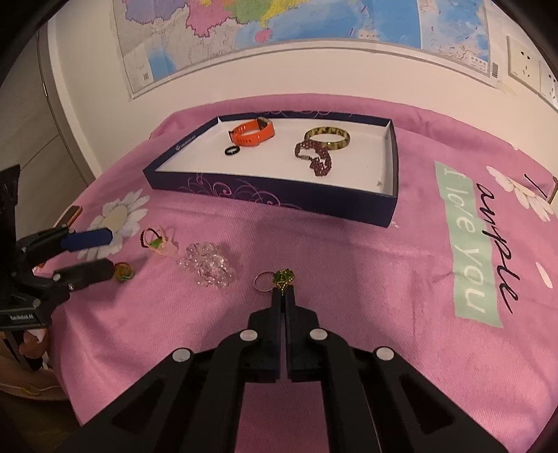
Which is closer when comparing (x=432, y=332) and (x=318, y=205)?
(x=432, y=332)

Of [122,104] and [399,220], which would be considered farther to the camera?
[122,104]

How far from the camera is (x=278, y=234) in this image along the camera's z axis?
17.1 cm

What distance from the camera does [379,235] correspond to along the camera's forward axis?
0.15 metres

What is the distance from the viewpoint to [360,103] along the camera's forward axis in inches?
11.62

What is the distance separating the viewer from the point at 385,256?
142 millimetres

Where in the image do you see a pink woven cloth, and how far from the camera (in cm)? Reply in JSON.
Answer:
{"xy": [349, 251], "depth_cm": 15.0}

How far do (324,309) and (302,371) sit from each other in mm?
65

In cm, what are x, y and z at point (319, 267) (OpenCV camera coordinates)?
(2.7, 1.8, 14.5)

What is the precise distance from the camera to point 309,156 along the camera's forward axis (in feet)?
0.77

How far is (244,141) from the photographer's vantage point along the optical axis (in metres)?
0.28

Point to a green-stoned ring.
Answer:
(283, 278)

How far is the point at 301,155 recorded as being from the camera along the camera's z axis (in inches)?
9.40

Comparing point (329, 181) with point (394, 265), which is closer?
point (394, 265)

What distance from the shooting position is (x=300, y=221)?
0.18 m

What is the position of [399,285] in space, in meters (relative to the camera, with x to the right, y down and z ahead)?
(0.080, 0.030, 0.126)

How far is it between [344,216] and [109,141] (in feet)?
3.65

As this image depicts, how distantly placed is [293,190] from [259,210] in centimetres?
4.0

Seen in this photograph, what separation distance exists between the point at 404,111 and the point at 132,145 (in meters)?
0.91
